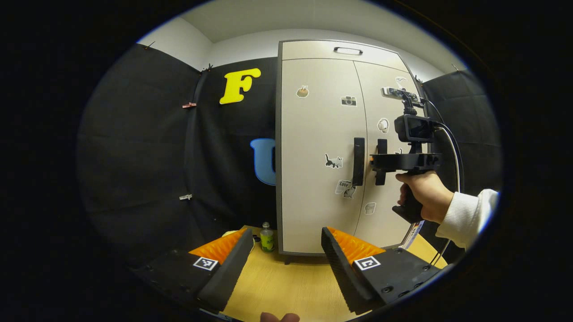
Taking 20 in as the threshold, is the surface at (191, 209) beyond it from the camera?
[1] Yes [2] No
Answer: [1]
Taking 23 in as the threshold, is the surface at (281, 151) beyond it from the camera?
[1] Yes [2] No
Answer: [2]
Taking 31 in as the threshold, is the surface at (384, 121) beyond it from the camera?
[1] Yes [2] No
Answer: [2]
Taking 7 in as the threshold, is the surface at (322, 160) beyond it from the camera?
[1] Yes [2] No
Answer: [1]
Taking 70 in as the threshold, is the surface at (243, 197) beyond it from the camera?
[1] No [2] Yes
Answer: [1]
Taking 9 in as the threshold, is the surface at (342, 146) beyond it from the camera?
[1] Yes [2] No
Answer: [1]
